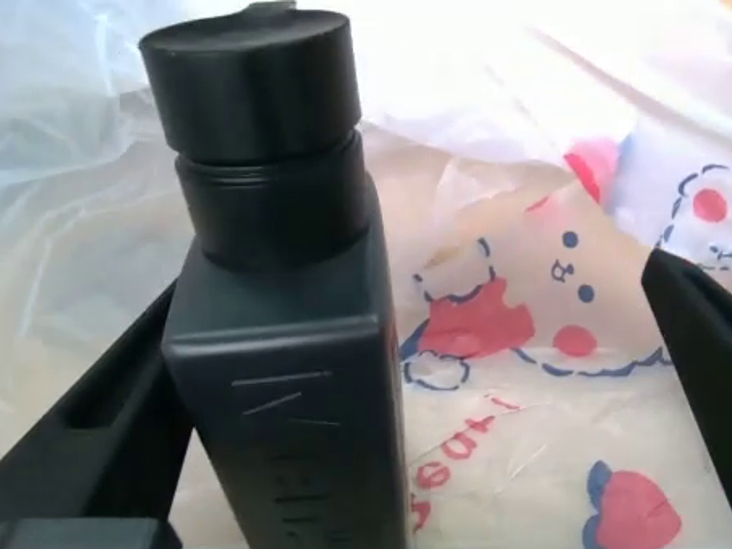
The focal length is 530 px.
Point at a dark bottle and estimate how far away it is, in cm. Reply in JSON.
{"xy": [280, 340], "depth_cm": 7.1}
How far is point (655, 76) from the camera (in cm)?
16.8
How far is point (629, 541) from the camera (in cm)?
14.8
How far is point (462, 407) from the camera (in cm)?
19.2
